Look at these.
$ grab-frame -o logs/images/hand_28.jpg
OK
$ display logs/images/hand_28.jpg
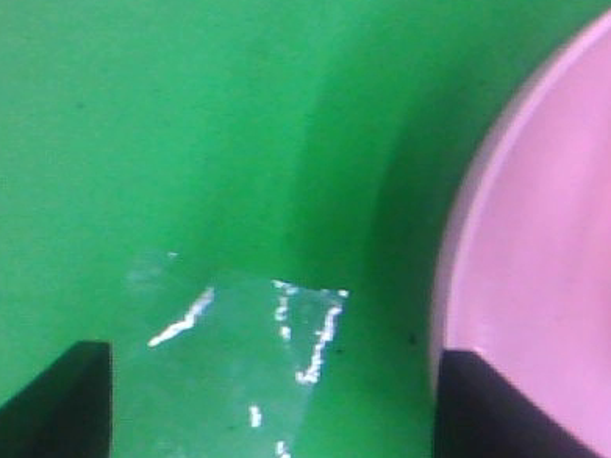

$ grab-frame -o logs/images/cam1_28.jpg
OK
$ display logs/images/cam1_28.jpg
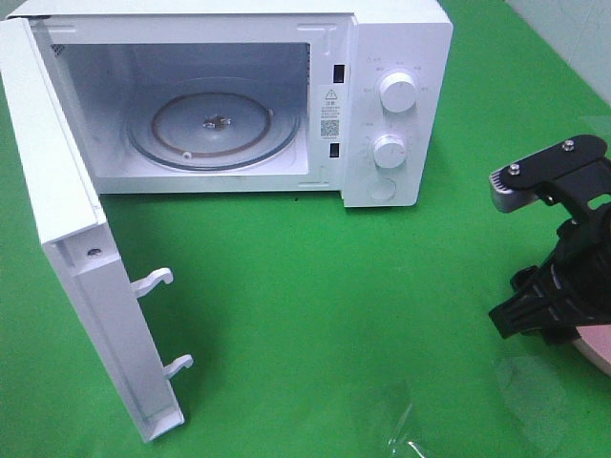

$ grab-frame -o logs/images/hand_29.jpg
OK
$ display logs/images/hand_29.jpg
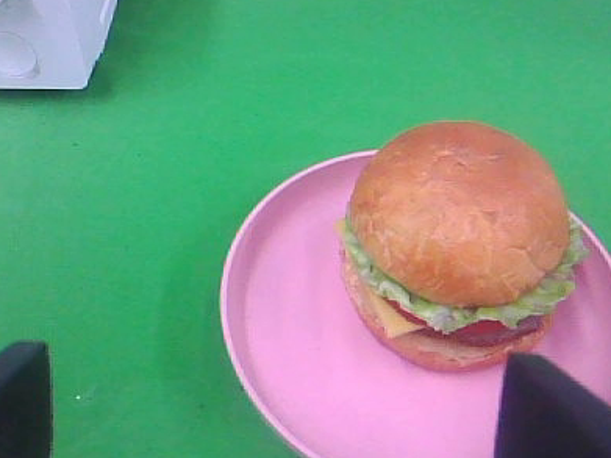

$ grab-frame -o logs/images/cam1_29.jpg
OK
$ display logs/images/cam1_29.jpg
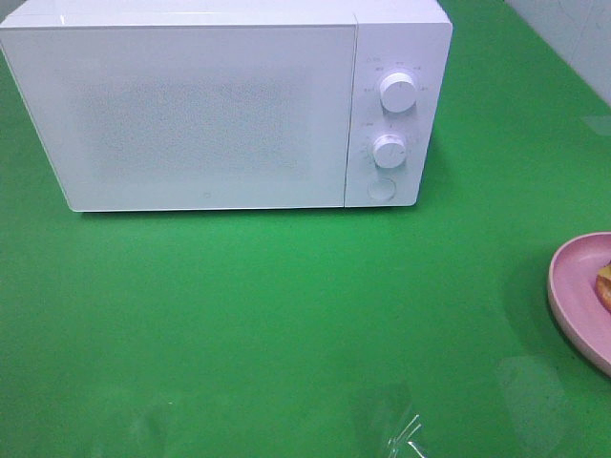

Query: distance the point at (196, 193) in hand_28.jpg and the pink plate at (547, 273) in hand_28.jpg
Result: 0.098m
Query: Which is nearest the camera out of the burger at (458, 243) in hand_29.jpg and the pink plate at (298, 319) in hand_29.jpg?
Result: The burger
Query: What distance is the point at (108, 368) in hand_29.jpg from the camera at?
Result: 0.396m
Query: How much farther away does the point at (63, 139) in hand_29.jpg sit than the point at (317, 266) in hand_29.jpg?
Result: 0.082m
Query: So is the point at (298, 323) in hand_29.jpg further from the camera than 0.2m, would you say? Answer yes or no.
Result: Yes
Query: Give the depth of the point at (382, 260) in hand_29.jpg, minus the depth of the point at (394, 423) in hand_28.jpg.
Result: 0.115m
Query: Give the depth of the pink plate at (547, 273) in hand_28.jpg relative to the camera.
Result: 0.216m
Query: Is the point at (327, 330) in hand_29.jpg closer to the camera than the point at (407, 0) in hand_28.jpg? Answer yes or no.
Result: No
